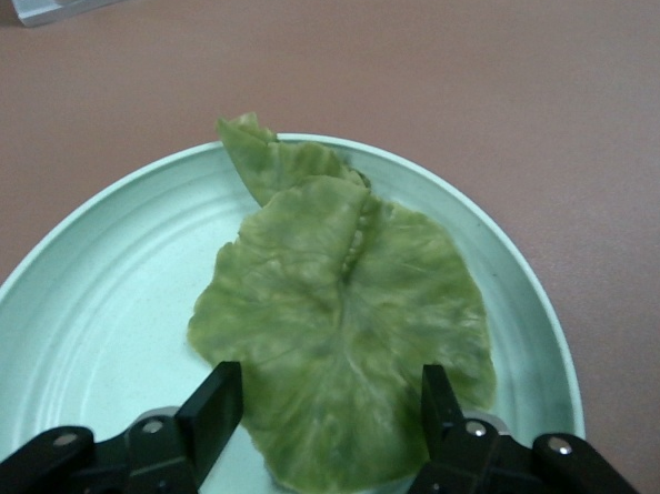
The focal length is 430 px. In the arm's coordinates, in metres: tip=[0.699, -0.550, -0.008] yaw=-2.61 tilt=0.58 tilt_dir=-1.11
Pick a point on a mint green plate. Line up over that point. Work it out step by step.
Mint green plate: at (97, 354)
Spot straight below the gripper: (331, 395)
Gap right in the picture ≈ -0.087 m
Gap up in the picture ≈ 0.014 m
Picture right, in the arm's axes = (cos(yaw), sin(yaw)) = (cos(-2.61), sin(-2.61)) = (-0.862, -0.507)
Picture up, in the arm's axes = (-sin(yaw), cos(yaw)) = (0.507, -0.862)
Move = gap right * picture right + gap up * picture up = -0.087 * (-0.862, -0.507) + 0.014 * (0.507, -0.862) = (0.082, 0.032) m
New position = tip + move = (0.699, -0.550) + (0.082, 0.032) = (0.781, -0.518) m
Distance to move = sqrt(0.082^2 + 0.032^2) = 0.088 m
Lined up already (within 0.02 m)? 0.088 >= 0.02, so no
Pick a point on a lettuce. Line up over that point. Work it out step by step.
Lettuce: at (339, 291)
Spot straight below the gripper: (331, 395)
Gap right in the picture ≈ 0.003 m
Gap up in the picture ≈ 0.037 m
Picture right, in the arm's axes = (cos(yaw), sin(yaw)) = (cos(-2.61), sin(-2.61)) = (-0.862, -0.507)
Picture up, in the arm's axes = (-sin(yaw), cos(yaw)) = (0.507, -0.862)
Move = gap right * picture right + gap up * picture up = 0.003 * (-0.862, -0.507) + 0.037 * (0.507, -0.862) = (0.016, -0.033) m
New position = tip + move = (0.699, -0.550) + (0.016, -0.033) = (0.715, -0.583) m
Distance to move = sqrt(0.016^2 + (-0.033)^2) = 0.037 m
Lined up already (within 0.02 m)? 0.037 >= 0.02, so no
